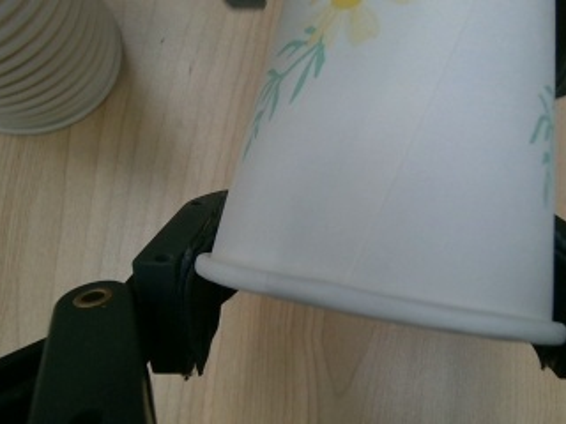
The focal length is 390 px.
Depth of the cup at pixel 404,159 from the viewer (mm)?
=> About 54 millimetres
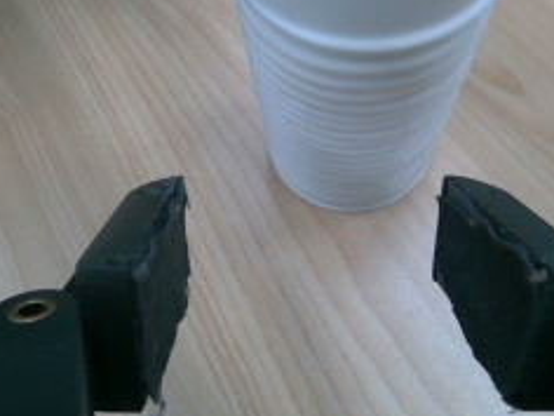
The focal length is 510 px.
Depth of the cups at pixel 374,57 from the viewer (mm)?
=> About 122 millimetres
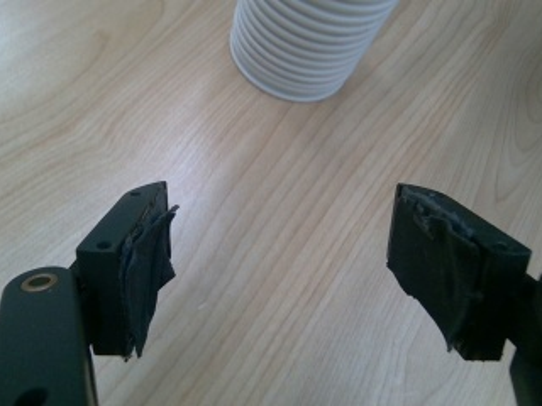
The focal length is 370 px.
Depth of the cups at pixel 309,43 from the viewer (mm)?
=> About 168 millimetres
